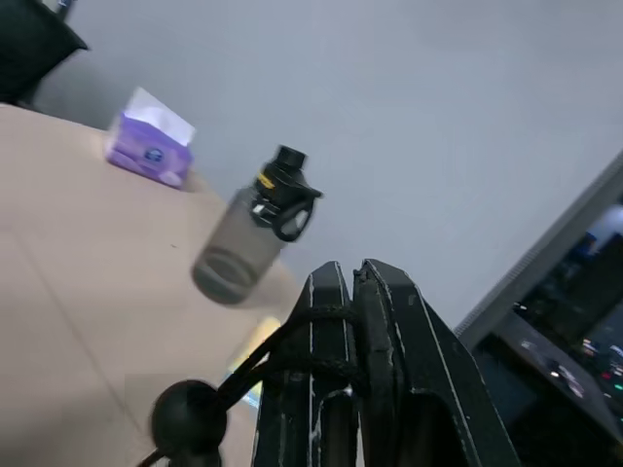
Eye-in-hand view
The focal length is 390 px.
* **which farther pixel (x=317, y=273) vs pixel (x=101, y=379):** Pixel (x=101, y=379)
* **camera range to pixel (x=18, y=41):** 83 centimeters
* **deeper of pixel (x=59, y=300) and pixel (x=526, y=240):** Pixel (x=526, y=240)
* **dist pixel (x=53, y=295) to pixel (x=317, y=273):** 34 centimeters
* **pixel (x=18, y=41) to pixel (x=526, y=240) dist:** 114 centimeters
